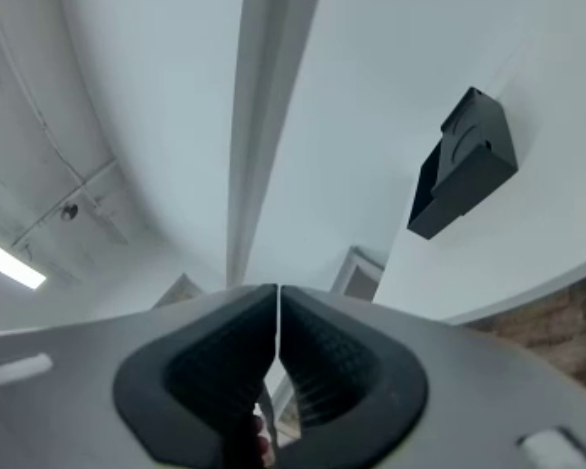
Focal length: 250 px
**Question:** how far away is the spot at pixel (367, 240) from the camera in this shot
In centimetres, please. Don't use digits.
**Answer:** One hundred twenty-seven centimetres

**Question:** Checking: how far is the spot at pixel (107, 183) from the spot at pixel (318, 113) in centimetres? Don't use digits.
**Answer:** Two hundred seventy-five centimetres

**Question:** How far is the spot at pixel (107, 183) from me, looking through this camera in centimetres? Don't use digits.
**Answer:** Two hundred forty-seven centimetres

**Question:** Need depth of the spot at pixel (318, 113) from the camera. In centimetres, please. Don't use digits.
**Answer:** Eighty-five centimetres

